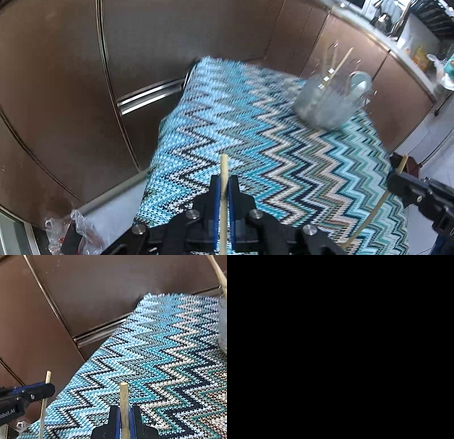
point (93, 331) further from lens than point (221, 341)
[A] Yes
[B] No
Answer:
A
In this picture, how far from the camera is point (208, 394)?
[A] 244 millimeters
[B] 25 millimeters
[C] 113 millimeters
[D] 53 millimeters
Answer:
A
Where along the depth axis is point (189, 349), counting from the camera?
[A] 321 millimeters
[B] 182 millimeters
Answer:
A
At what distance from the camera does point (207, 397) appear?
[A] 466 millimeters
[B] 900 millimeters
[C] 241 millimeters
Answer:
C
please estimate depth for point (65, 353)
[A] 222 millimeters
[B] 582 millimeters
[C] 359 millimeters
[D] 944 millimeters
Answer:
B
